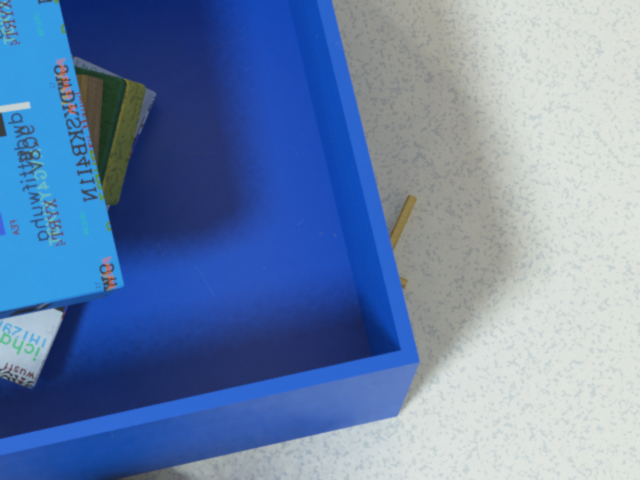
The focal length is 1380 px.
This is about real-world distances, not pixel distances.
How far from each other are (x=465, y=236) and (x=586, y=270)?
0.220 feet

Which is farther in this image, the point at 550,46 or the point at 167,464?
the point at 550,46

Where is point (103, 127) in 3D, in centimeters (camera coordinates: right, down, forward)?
(-10.2, -5.3, 65.2)

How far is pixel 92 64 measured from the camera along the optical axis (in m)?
0.739

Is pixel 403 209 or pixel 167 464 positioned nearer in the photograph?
pixel 167 464

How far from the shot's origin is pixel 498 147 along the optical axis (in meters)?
0.755

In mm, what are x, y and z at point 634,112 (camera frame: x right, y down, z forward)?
(173, -70, 760)

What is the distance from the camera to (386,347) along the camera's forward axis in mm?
621

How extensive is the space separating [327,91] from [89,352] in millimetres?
197

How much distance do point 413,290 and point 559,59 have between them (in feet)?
0.512

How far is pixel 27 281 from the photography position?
0.576 m

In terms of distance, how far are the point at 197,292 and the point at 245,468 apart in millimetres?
96

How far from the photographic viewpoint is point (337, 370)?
55.3cm

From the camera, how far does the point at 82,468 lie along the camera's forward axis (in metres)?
0.639

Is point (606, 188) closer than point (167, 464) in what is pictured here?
No

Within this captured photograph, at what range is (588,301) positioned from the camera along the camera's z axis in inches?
28.87

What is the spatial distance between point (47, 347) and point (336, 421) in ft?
0.495

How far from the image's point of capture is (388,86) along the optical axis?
0.764m

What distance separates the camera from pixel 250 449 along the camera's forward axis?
0.714 meters

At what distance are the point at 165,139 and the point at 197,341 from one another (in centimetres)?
11.4

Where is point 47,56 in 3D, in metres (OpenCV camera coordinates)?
(-0.118, -0.079, 0.595)
